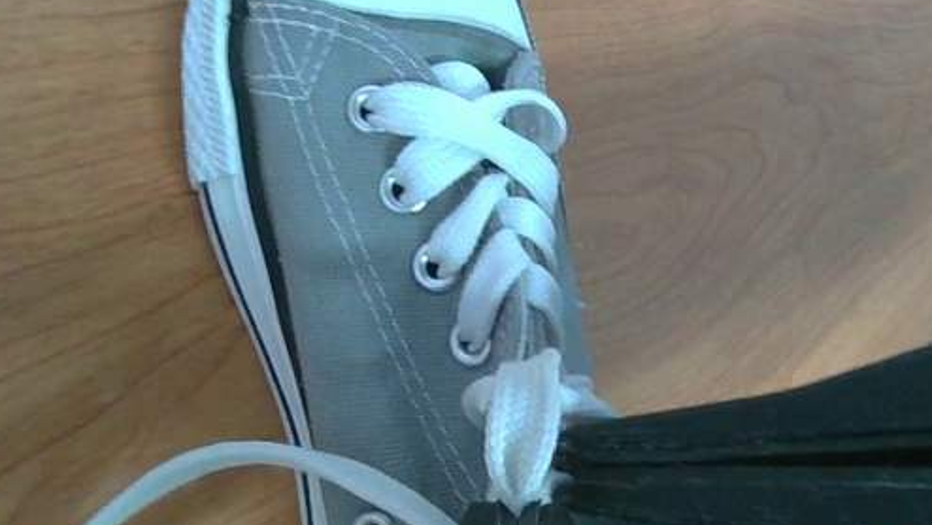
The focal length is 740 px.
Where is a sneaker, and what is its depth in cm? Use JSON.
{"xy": [376, 133], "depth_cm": 14.0}
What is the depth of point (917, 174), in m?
0.401
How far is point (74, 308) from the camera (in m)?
0.143
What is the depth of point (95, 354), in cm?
14.4
